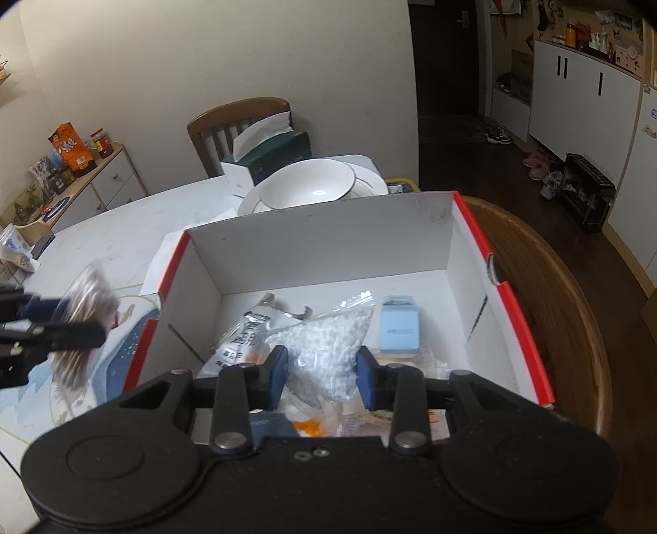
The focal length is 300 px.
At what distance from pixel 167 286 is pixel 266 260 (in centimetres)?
11.5

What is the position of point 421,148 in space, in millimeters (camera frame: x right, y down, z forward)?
(782, -1038, 2145)

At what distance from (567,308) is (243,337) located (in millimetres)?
338

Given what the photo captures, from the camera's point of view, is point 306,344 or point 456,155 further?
point 456,155

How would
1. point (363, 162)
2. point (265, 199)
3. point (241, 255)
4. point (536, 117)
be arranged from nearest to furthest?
point (241, 255), point (265, 199), point (363, 162), point (536, 117)

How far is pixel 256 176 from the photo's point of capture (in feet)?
1.559

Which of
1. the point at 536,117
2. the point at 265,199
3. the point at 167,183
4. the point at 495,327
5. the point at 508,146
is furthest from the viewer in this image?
the point at 508,146

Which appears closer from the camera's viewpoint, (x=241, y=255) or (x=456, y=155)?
(x=241, y=255)

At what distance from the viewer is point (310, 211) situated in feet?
0.943

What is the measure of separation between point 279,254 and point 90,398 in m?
0.322

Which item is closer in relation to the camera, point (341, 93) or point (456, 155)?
point (341, 93)

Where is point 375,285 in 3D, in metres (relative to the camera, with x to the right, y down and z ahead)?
(0.061, 0.005, 0.345)

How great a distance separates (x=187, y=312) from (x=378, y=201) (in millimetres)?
215

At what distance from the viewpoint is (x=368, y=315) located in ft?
0.484

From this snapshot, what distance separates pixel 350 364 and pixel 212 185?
57.9 cm

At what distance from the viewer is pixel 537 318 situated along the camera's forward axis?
1.018 ft

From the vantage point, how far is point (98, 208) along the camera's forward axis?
0.950 m

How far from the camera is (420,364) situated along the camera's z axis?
21.8 centimetres

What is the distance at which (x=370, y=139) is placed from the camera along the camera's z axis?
119.9 cm

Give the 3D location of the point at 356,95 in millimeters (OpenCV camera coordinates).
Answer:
(137, -739, 1052)

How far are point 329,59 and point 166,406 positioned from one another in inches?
48.56

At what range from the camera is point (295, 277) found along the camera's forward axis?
0.352m

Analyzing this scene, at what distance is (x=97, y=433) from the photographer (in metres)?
0.046
